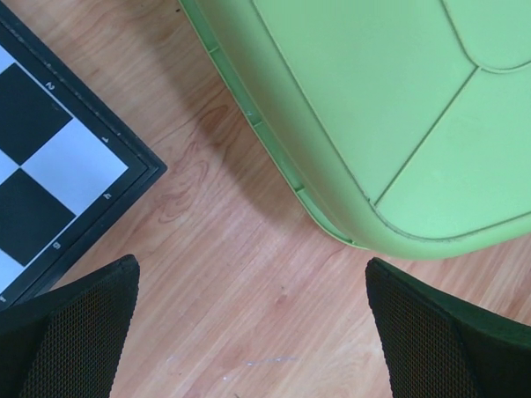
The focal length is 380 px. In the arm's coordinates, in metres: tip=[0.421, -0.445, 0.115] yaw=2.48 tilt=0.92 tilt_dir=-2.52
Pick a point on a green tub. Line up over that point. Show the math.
Green tub: pixel (431, 107)
Where the gripper would land: (200, 242)
Error right in the image ≈ 0.076 m
Error up in the image ≈ 0.065 m
Image right, in the arm's axes = (cos(yaw), sin(yaw)) = (cos(2.48), sin(2.48)) = (-0.789, 0.614)
Image up, in the arm's axes = (-sin(yaw), cos(yaw)) = (-0.614, -0.789)
Move = error right × image right + error up × image up = 0.076 × (-0.789, 0.614) + 0.065 × (-0.614, -0.789) = (-0.100, -0.005) m
New position = tip + move = (0.421, -0.445) + (-0.100, -0.005) = (0.321, -0.450) m
Distance to move = √((-0.100)² + (-0.005)²) = 0.100 m
Lined up to begin with (within 0.02 m)? 0.100 ≥ 0.02, so no
